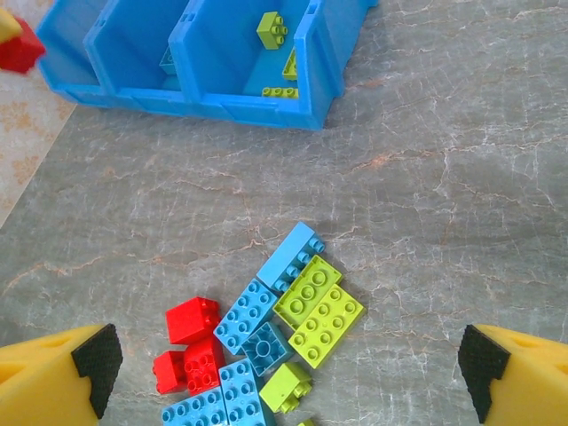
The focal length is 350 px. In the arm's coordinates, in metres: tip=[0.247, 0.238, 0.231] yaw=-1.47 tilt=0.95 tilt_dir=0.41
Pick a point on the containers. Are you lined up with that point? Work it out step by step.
Containers: at (240, 111)
Spot straight below the gripper: (393, 360)
Gap right in the image ~ -0.124 m
Gap up in the image ~ 0.249 m
Image right, in the arm's axes = (cos(yaw), sin(yaw)) = (cos(-1.47), sin(-1.47)) = (0.101, -0.995)
Image up, in the arm's axes = (-sin(yaw), cos(yaw)) = (0.995, 0.101)
Move = gap right * image right + gap up * image up = -0.124 * (0.101, -0.995) + 0.249 * (0.995, 0.101) = (0.235, 0.149) m
Target = tip + move = (0.247, 0.238) + (0.235, 0.149) = (0.482, 0.387) m
Distance to move = sqrt(0.235**2 + 0.149**2) = 0.278 m
Lined up (within 0.02 m)? 0.278 >= 0.02, so no
